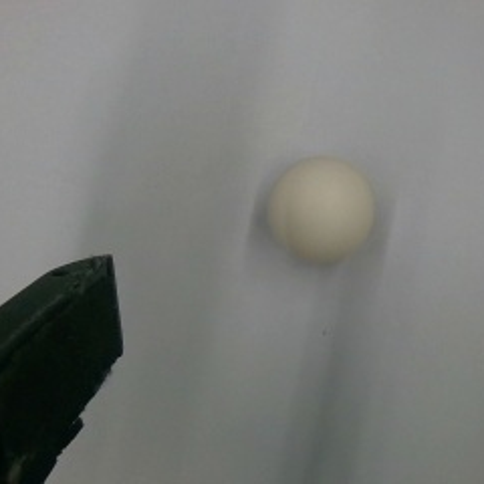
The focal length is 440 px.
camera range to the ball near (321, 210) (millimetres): 153
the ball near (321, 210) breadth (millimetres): 41
